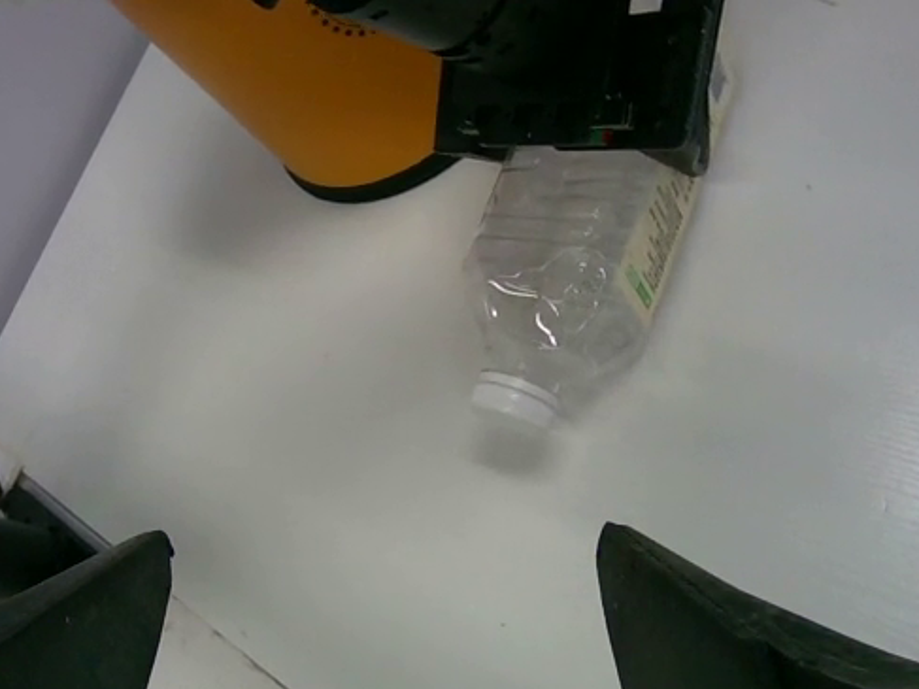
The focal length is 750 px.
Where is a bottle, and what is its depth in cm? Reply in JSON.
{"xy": [576, 291], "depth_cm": 32.1}
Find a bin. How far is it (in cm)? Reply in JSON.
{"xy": [312, 93], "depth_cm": 40.8}
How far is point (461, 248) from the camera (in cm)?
45.1
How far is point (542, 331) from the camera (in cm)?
32.8
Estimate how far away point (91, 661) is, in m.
0.112
